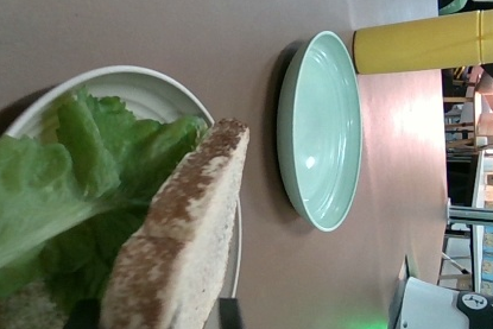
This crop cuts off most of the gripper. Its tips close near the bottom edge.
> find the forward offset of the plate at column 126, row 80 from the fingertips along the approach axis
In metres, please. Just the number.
0.086
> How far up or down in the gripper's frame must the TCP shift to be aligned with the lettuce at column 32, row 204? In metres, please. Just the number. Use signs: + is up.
0.040
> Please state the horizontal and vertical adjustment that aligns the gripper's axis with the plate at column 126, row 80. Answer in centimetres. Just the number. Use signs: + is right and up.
[-2.3, 9.2]
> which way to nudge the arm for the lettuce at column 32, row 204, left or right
left
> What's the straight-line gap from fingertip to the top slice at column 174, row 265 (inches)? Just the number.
1.4
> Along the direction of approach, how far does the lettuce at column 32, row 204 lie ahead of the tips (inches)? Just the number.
0.5
